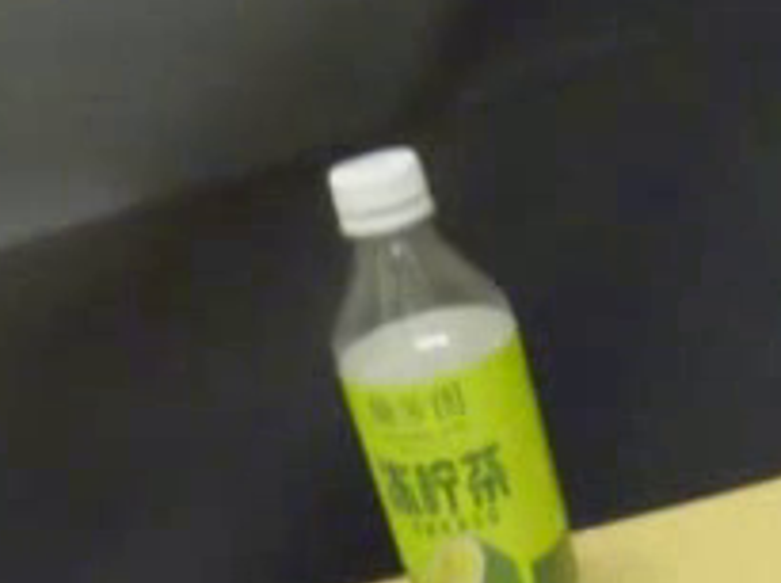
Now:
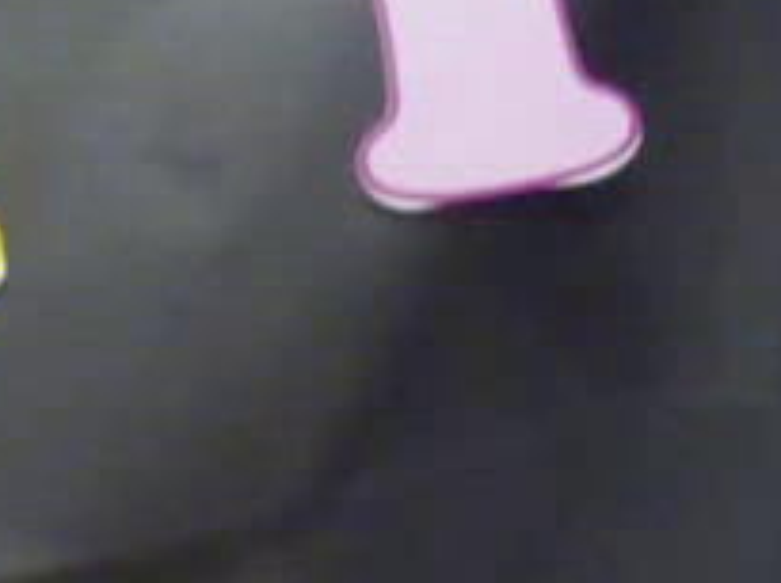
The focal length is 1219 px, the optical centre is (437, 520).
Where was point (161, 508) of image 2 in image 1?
[253, 121]
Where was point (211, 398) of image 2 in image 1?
[301, 3]
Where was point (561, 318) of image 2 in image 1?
out of view
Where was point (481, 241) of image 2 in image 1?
out of view
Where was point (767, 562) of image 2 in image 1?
out of view
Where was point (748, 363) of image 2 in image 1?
out of view
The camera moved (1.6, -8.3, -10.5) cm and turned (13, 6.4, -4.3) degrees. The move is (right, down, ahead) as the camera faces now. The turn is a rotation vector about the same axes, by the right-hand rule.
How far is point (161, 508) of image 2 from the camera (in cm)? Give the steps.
In image 1: (253, 121)
Lens distortion: too large to triangulate
Depth ≈ 69.4 cm
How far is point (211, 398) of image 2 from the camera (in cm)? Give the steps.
In image 1: (301, 3)
Lens distortion: too large to triangulate
Depth ≈ 68.5 cm
